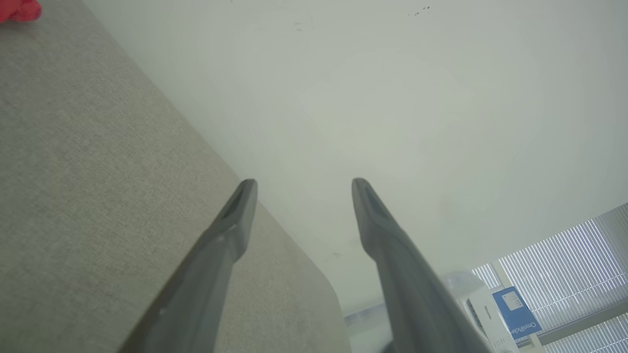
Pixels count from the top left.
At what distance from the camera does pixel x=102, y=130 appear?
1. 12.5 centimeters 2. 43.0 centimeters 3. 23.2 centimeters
3.
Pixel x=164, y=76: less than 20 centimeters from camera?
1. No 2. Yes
1.
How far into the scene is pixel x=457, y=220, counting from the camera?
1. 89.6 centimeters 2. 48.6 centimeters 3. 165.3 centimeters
1.
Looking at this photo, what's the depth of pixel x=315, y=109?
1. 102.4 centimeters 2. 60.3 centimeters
2.
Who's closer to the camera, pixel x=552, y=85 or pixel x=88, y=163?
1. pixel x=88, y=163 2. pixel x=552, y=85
1.
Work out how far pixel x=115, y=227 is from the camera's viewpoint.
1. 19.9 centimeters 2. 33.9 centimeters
1.
